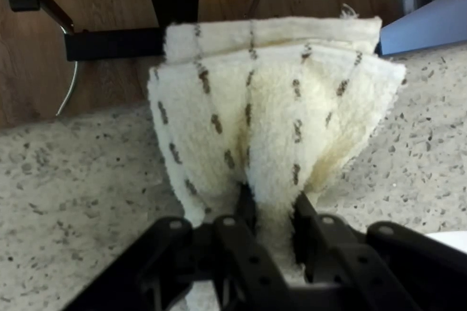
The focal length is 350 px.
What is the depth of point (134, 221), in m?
0.181
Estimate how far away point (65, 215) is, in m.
0.179
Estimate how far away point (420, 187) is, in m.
0.187
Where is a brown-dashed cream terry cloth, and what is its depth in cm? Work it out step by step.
Position in the image: (274, 89)
Edges: (166, 59), (351, 158)
Apparent size = √((351 - 166)² + (158 - 59)²) = 210 px
Physical size ≈ 9.1 cm
Distance = focal length · physical size / apparent size = 350 · 9.1 / 210 = 15.2 cm
